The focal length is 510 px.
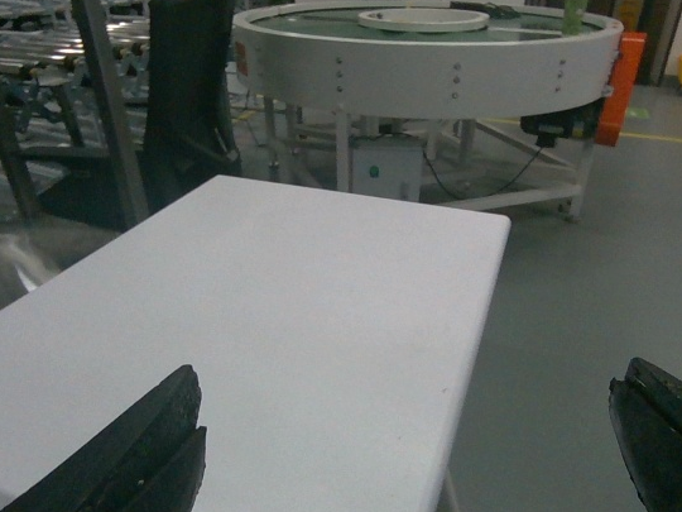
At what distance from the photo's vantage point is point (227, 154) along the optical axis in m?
1.583

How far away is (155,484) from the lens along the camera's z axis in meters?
0.084

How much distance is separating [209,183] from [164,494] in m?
0.824

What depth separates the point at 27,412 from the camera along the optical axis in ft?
1.453

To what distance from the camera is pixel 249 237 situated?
71.6cm

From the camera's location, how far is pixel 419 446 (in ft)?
1.295

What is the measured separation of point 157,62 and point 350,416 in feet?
3.485

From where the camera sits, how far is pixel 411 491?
14.25 inches

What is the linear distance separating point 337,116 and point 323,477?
1.550 metres

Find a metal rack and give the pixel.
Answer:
(28, 53)

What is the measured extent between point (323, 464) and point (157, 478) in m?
0.325

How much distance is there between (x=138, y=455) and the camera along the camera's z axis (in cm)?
7.9

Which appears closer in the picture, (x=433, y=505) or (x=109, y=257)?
(x=433, y=505)

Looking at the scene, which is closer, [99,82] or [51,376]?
[51,376]

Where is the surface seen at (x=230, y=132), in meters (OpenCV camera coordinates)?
(-0.347, -0.392, 1.638)

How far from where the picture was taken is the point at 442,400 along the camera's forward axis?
43.5 cm

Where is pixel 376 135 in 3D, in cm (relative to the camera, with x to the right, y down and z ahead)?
(13.6, -44.7, 190.2)
